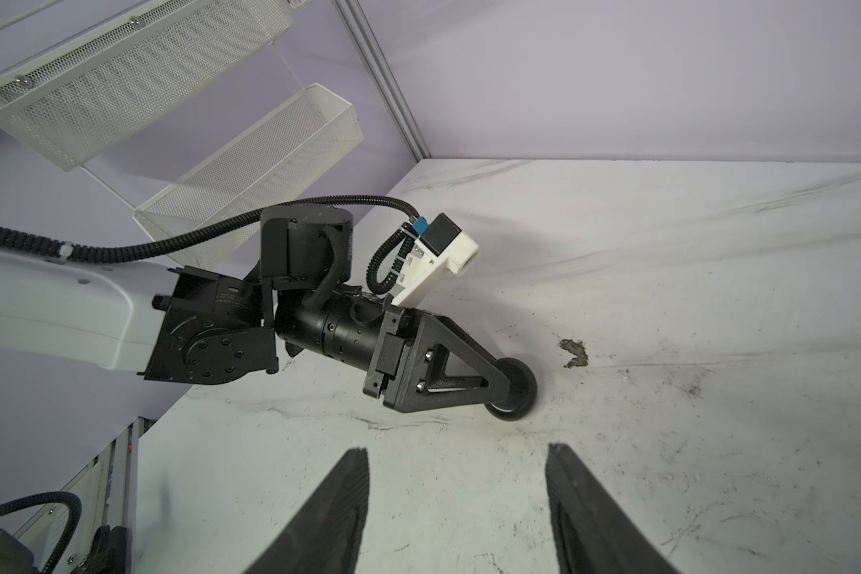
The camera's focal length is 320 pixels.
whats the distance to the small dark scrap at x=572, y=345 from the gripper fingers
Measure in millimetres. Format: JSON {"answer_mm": 231}
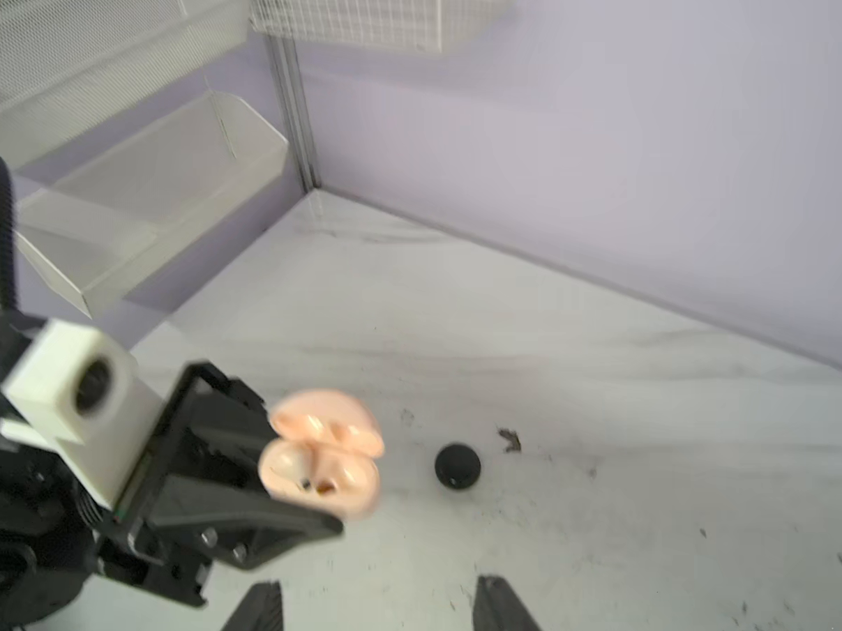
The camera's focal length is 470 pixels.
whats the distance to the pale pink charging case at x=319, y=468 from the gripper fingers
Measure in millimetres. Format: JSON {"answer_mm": 92}
